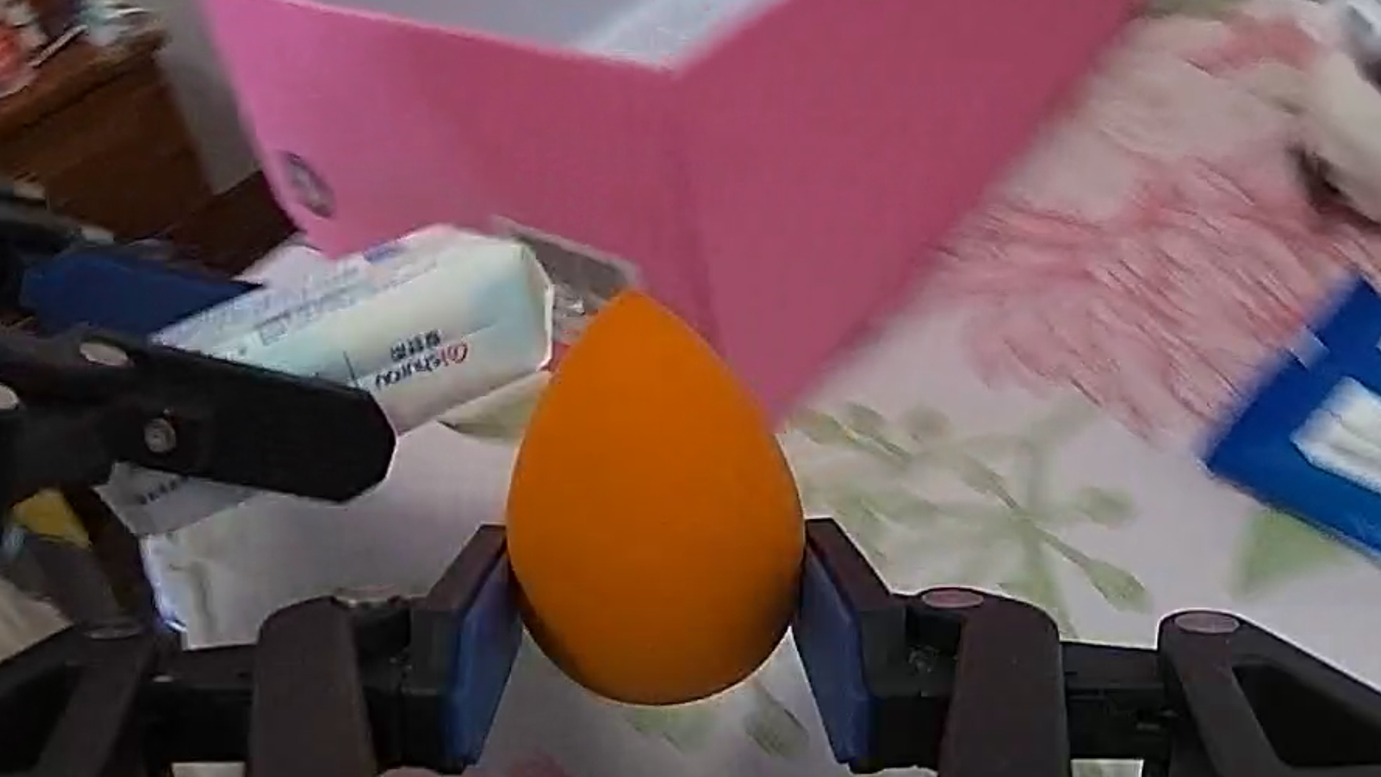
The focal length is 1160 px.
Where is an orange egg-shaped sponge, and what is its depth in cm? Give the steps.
Location: (656, 540)
Edges: (537, 409), (775, 647)
Apparent span = sqrt((775 - 537)**2 + (647 - 409)**2) = 337 px
Physical span ~ 3.9 cm
Depth = focal length * physical span / apparent span = 1160 * 3.9 / 337 = 13.4 cm
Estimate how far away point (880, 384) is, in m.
0.30
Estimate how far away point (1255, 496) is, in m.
0.24
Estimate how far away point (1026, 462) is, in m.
0.27
